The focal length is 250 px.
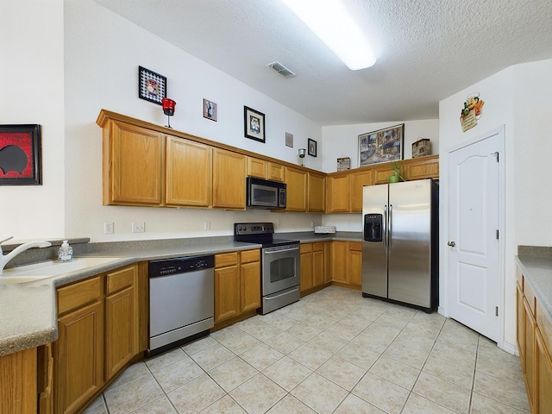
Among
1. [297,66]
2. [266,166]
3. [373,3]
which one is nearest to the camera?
[373,3]

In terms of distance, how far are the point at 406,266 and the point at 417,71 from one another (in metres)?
2.44

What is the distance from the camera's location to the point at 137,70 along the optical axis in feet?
8.57

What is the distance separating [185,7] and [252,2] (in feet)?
2.12

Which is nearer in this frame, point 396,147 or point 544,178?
point 544,178

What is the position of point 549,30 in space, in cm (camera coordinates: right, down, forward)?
(226, -145, 205)

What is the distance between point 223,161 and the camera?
3012 millimetres

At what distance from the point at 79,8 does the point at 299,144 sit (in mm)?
3304

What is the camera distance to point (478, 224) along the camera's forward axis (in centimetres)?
273

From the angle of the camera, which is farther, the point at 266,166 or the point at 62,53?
the point at 266,166

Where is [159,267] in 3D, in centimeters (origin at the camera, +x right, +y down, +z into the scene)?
(-103, 54, 220)

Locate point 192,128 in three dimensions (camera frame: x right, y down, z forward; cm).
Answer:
(-101, -95, 303)

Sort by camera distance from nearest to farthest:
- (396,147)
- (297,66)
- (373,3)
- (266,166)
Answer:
(373,3), (297,66), (266,166), (396,147)

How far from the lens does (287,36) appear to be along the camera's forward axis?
252cm

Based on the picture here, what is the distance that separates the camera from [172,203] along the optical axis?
8.37 ft

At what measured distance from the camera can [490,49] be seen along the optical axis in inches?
92.0

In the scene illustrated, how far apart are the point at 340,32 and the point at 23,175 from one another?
3.02 m

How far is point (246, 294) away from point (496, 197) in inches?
112

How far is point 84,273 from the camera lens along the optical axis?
5.05ft

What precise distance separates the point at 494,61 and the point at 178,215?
3674mm

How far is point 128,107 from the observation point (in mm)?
2541

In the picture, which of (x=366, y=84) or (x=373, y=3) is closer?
(x=373, y=3)

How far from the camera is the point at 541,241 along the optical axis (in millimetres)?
2266
